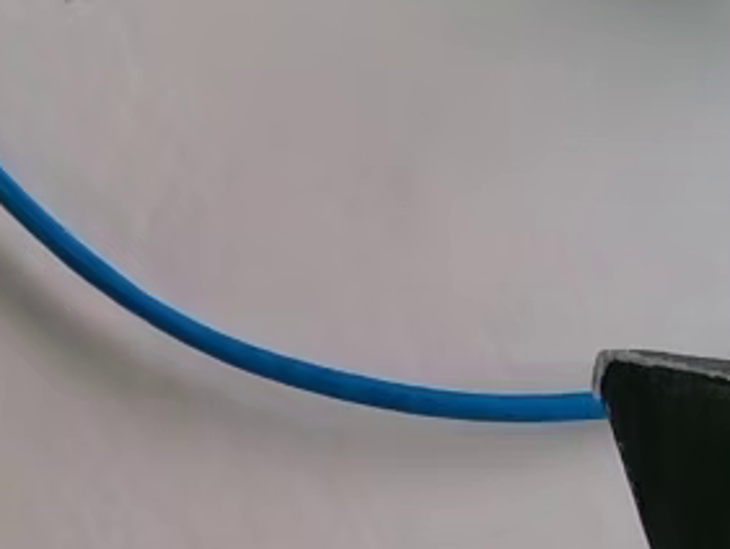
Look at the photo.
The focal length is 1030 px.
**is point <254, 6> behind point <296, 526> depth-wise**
yes

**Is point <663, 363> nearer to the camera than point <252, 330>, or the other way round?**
point <663, 363>

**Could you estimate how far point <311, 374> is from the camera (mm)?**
183

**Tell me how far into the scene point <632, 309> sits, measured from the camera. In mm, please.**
207

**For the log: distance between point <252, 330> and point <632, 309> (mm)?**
75

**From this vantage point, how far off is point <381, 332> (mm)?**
194

